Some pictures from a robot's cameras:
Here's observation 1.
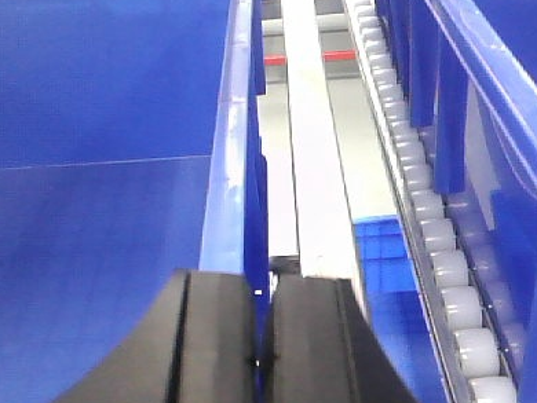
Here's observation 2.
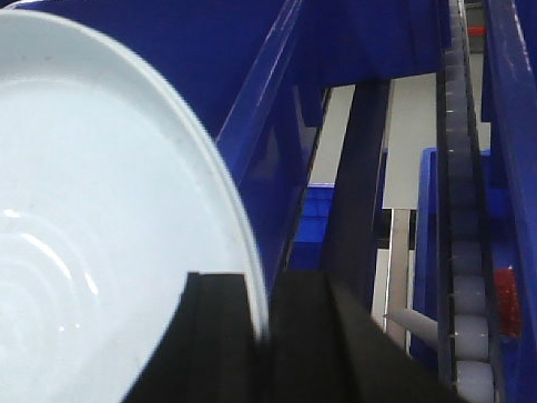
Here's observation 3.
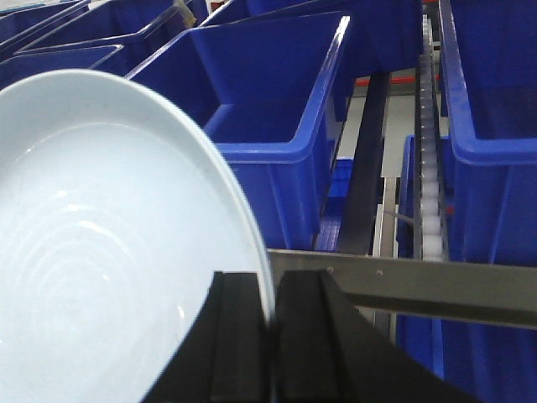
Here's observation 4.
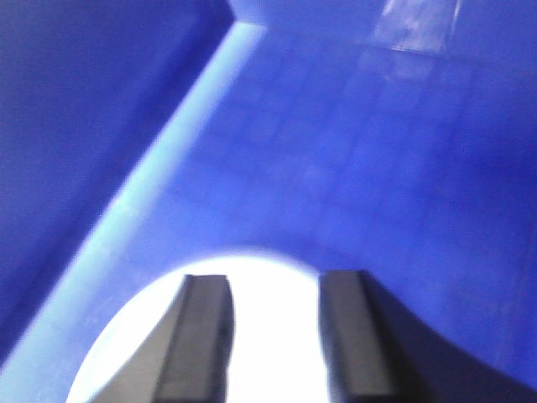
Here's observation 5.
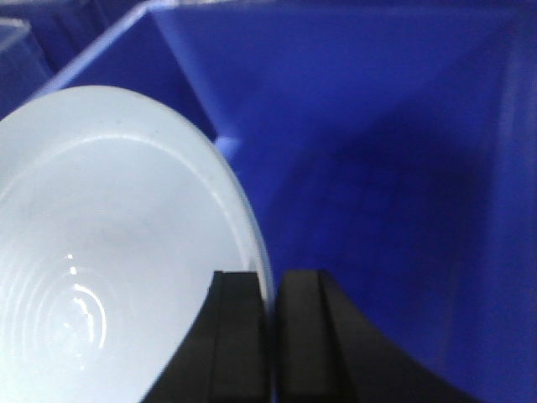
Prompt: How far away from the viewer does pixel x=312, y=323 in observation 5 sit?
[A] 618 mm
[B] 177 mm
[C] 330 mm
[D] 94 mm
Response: D

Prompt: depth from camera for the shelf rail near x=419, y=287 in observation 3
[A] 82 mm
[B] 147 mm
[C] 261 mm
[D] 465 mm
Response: D

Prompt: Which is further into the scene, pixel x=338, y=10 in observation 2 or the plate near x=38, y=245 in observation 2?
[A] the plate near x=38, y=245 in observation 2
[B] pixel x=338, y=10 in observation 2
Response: B

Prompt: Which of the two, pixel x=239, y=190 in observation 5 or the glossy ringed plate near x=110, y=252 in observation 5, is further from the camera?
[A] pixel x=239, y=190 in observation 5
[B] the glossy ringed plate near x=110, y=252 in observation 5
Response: B

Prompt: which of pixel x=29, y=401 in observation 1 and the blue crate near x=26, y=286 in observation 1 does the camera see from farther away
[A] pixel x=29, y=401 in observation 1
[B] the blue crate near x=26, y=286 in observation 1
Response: B

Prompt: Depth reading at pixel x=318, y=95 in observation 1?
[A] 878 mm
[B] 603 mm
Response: B

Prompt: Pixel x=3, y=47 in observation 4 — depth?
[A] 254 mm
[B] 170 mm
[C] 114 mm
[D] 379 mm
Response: A

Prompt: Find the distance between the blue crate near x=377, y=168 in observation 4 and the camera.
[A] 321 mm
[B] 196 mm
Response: A

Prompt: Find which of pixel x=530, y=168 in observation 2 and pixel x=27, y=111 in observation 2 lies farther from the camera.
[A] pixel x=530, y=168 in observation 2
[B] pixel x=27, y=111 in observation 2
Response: A

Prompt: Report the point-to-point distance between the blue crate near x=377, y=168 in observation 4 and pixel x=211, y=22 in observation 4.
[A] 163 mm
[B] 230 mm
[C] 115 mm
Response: B

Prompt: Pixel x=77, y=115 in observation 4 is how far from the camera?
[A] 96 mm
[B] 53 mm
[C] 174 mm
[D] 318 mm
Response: D

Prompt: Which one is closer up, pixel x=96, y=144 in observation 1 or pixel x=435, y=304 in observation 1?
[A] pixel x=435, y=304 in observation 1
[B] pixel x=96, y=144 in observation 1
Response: A

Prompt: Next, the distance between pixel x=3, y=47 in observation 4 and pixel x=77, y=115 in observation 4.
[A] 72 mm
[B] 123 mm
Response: A

